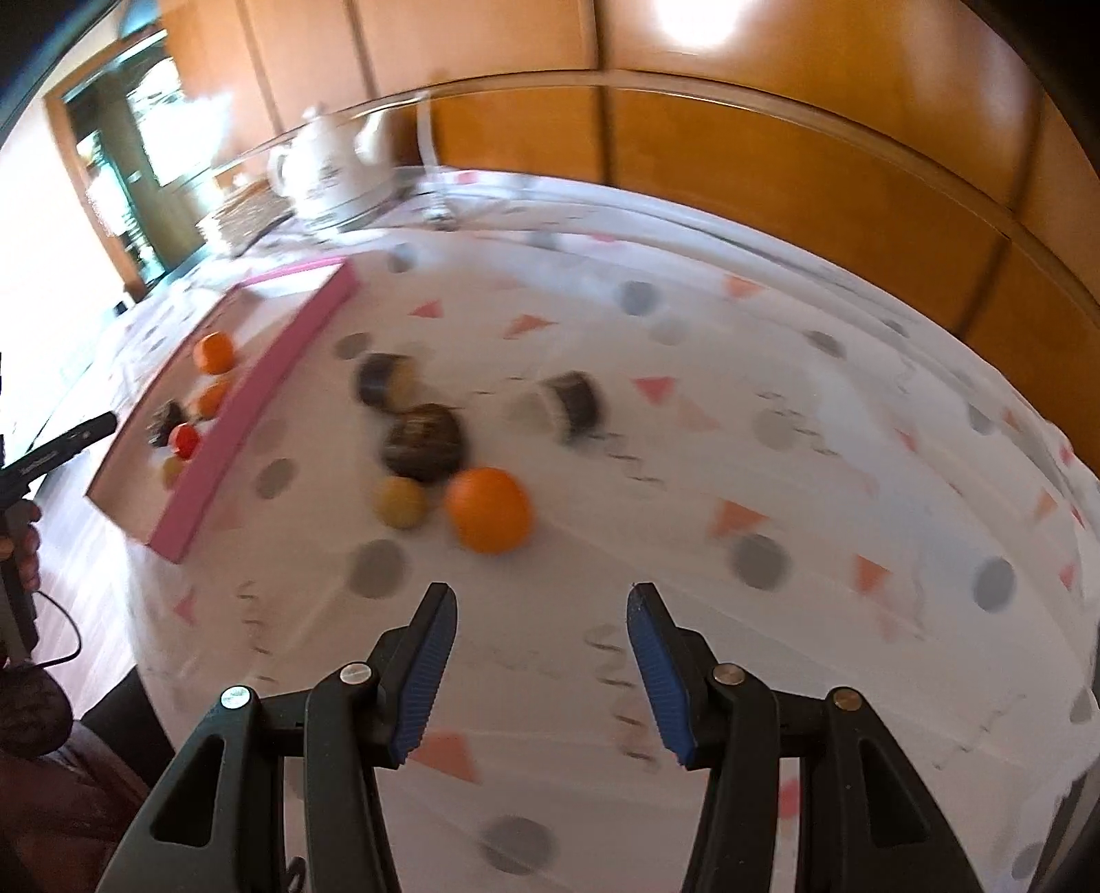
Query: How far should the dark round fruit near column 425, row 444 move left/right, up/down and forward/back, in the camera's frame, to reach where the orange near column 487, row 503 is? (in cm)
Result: 3.6 to the right, 2.8 down, 3.1 back
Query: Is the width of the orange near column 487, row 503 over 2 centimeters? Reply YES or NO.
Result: YES
